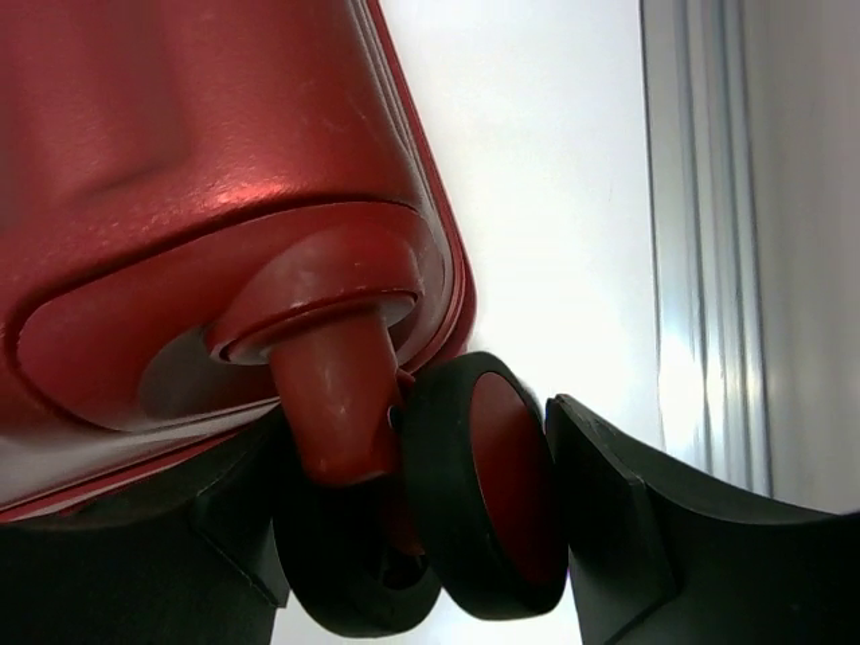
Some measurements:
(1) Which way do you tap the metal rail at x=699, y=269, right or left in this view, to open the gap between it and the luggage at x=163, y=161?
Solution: Right.
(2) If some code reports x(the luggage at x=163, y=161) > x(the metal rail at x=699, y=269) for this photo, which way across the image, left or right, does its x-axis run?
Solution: Left.
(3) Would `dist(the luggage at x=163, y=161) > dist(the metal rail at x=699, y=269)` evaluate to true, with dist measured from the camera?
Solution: No.
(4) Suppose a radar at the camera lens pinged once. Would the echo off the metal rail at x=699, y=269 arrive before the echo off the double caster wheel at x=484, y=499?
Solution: No.
